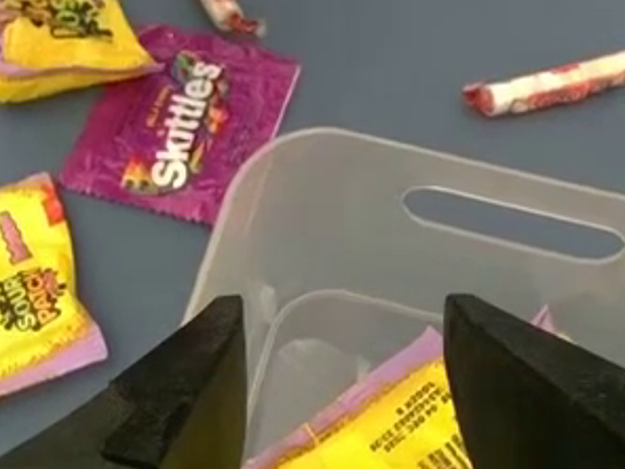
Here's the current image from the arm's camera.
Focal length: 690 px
**Question:** How much distance separates the camera from the magenta packet at 186,121?
**Answer:** Approx. 26.1 cm

**Question:** distance from camera to the surface at 501,22?
**Answer:** Approx. 29.1 cm

**Question:** Between the surface at 159,355 and the surface at 108,30, what's closest to the camera?
**Answer:** The surface at 159,355

